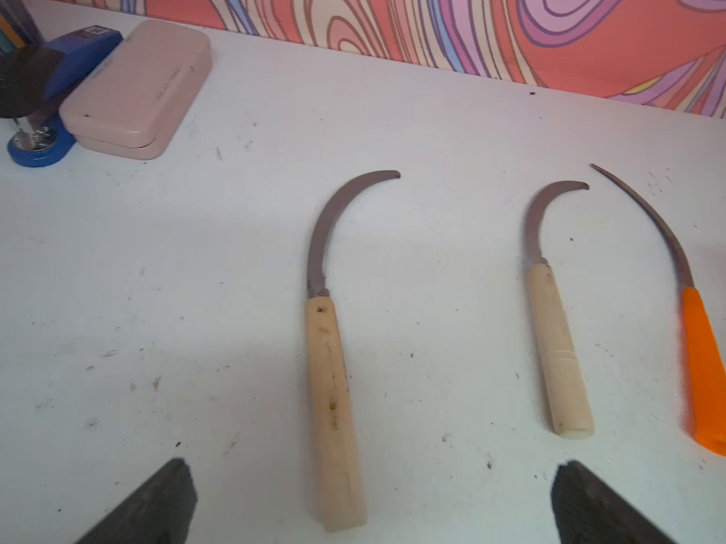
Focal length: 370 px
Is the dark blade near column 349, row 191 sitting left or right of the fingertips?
left
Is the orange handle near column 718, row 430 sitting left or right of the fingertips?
right
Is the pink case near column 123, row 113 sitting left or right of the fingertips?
left
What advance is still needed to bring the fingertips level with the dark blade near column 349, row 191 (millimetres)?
271 mm
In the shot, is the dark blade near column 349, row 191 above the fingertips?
yes
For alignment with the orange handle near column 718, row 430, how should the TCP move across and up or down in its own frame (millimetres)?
247 mm to the right and 122 mm down
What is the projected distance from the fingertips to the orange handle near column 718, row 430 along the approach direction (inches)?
4.8 in
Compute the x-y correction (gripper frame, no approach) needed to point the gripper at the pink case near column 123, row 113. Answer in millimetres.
195 mm to the left and 62 mm up
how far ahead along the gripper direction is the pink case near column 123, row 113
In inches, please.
9.9 in
